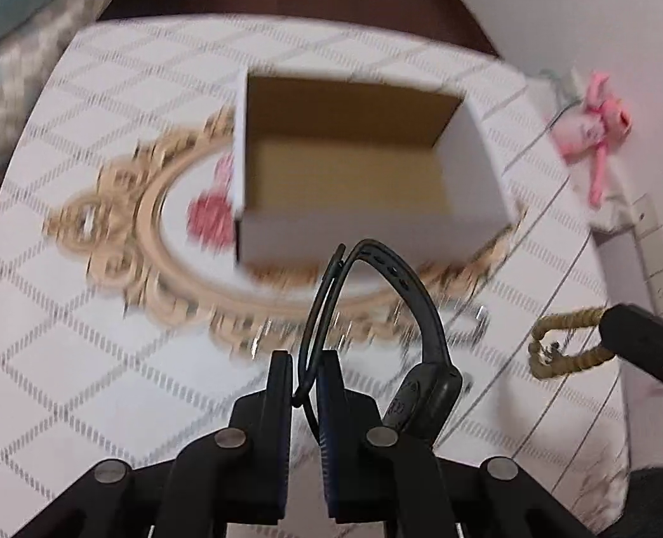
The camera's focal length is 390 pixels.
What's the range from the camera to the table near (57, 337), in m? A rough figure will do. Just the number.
0.21
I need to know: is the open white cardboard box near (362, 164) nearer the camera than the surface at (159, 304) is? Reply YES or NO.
NO
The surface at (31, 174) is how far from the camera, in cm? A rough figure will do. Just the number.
24
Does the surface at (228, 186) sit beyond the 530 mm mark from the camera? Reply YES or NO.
NO
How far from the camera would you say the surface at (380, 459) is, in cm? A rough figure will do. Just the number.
8
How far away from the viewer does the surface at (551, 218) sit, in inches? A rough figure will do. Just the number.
14
